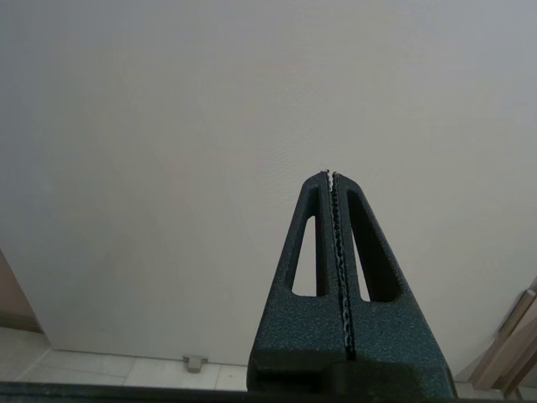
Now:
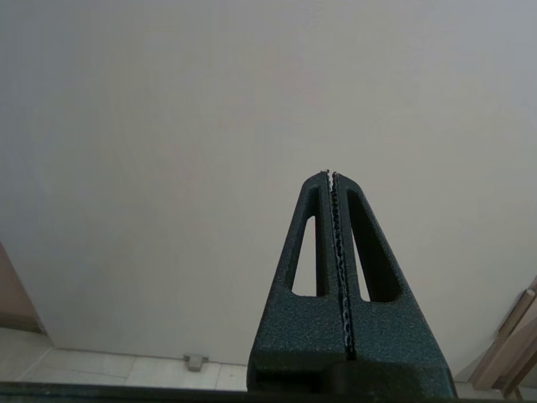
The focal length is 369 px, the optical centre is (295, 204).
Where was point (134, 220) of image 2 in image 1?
[132, 220]
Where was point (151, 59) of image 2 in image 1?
[149, 59]
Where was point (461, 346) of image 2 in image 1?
[460, 346]
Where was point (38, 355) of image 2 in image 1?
[37, 355]
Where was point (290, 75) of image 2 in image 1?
[288, 75]
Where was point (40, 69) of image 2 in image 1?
[37, 69]
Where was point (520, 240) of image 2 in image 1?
[520, 240]
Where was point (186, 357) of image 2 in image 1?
[185, 358]
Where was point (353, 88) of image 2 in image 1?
[352, 88]
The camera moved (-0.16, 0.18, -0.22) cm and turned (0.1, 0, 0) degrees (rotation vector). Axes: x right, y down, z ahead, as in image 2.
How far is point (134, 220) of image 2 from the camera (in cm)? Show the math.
Same point in image 1: (132, 220)
Lens distortion: small
Without the rotation = (132, 220) rotated by (-0.1, 0, 0) degrees = (132, 221)
Disparity in x = 132 - 134 = -2 px, too small to triangulate
Estimated depth ≈ 57.8 cm
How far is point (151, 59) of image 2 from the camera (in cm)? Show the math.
Same point in image 1: (149, 59)
Lens distortion: small
Without the rotation = (149, 59) rotated by (-0.1, 0, 0) degrees = (149, 60)
Disparity in x = 149 - 151 = -2 px, too small to triangulate
Estimated depth ≈ 43.2 cm
